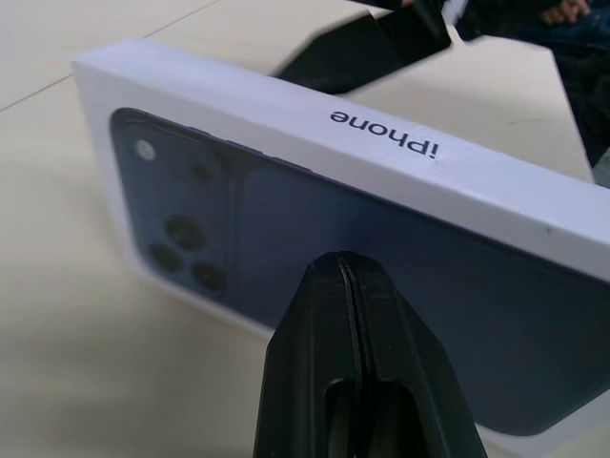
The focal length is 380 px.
[request] The spot at pixel <309, 277> or the spot at pixel <214, 301>, which one's closer?
[reply] spot at pixel <309, 277>
[request] what is distance of the spot at pixel <344, 256> to the camera
Use millimetres. Number only.
[reply] 91
[request] I need to know which is nearer the camera, the spot at pixel <336, 300> or the spot at pixel <186, 126>.
[reply] spot at pixel <336, 300>
